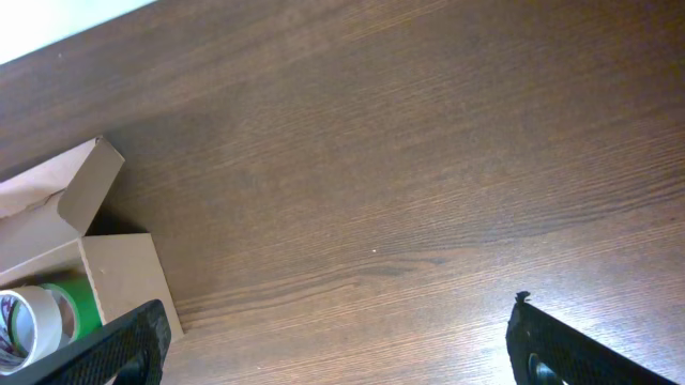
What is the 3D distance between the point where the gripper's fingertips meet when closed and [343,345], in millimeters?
322

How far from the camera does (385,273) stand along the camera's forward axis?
0.386 m

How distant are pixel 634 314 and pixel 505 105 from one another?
9.82 inches

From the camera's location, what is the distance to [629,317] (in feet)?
1.136

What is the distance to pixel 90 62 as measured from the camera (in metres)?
0.467

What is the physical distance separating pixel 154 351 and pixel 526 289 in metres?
0.372

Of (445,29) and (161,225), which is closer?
(445,29)

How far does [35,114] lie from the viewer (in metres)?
0.474

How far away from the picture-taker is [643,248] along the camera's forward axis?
0.350m

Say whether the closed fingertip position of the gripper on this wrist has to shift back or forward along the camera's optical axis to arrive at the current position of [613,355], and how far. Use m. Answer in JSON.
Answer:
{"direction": "back", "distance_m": 0.029}

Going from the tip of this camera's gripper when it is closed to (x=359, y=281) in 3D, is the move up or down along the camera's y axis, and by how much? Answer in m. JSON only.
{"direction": "down", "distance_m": 0.067}

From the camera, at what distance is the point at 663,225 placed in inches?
13.72

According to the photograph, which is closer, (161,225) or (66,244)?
(66,244)

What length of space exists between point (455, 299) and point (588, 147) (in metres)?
0.215

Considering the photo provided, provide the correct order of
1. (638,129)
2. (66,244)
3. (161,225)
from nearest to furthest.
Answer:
(66,244)
(638,129)
(161,225)

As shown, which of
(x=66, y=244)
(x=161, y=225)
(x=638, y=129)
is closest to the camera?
(x=66, y=244)

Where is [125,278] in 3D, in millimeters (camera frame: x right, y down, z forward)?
(-225, 92, 363)

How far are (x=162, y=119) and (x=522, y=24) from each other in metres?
0.447

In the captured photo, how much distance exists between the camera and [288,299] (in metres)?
0.399

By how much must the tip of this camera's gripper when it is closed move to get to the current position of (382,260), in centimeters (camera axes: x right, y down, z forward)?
(4.8, 4.2, 29.3)

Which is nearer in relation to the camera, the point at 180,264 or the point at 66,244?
the point at 66,244

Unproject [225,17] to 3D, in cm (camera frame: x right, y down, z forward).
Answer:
(-14.6, -22.2, 44.2)

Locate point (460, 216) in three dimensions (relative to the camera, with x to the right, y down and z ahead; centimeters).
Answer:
(13.3, 2.8, 37.9)

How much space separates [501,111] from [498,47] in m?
0.074

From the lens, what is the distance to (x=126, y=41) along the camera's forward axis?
461mm

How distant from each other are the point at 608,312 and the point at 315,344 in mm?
308

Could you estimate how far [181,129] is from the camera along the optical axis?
1.437 ft
